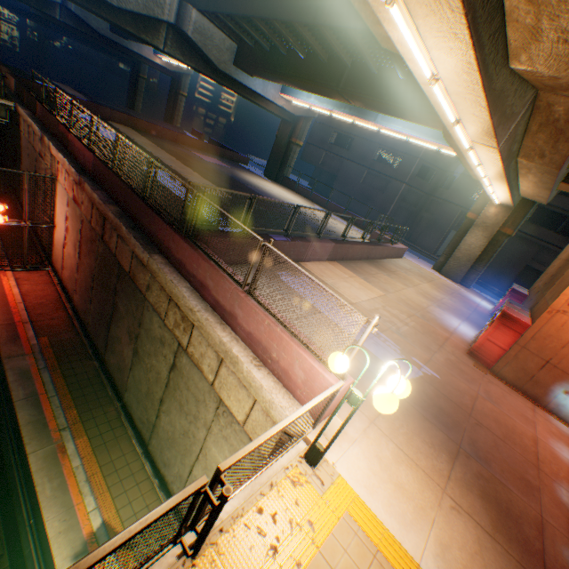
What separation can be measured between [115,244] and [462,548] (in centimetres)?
1115

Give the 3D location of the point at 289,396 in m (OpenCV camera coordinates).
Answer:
(0.09, 2.07, 5.23)

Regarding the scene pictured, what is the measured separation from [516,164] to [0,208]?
2184 cm

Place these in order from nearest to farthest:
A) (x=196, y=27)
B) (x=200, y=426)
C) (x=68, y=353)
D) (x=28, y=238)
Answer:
(x=200, y=426)
(x=68, y=353)
(x=28, y=238)
(x=196, y=27)

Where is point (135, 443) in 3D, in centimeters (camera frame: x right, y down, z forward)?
(-496, 529, 948)

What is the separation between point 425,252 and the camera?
3297cm

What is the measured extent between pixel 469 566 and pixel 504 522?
1418 millimetres

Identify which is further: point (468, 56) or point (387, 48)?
point (387, 48)

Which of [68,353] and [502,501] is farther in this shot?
[68,353]

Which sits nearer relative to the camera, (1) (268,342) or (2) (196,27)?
(1) (268,342)

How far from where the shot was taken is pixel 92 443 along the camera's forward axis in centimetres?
899

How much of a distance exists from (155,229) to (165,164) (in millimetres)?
12584

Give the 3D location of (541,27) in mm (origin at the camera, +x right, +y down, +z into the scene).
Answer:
(3866, -3866, 4273)

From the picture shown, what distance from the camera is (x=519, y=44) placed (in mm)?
4844

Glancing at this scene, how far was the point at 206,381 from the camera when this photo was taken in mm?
6785

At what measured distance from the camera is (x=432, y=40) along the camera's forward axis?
459 cm

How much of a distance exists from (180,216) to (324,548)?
7229 millimetres

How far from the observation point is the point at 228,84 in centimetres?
2380

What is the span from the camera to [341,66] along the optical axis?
1619 cm

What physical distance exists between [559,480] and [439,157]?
3520cm

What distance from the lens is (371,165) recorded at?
121 feet

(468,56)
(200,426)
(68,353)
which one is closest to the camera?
(468,56)

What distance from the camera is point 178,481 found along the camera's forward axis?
813 cm
